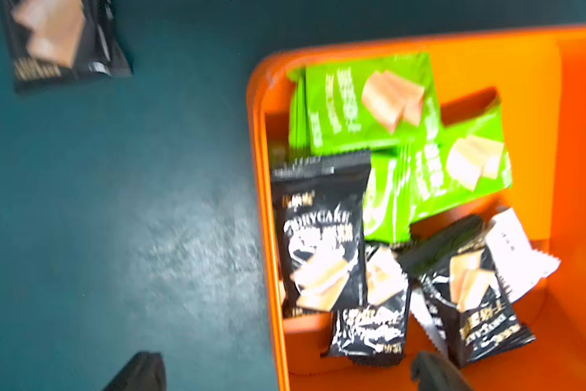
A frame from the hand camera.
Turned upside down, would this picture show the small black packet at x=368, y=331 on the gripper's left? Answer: Yes.
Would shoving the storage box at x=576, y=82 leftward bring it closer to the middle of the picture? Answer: Yes.
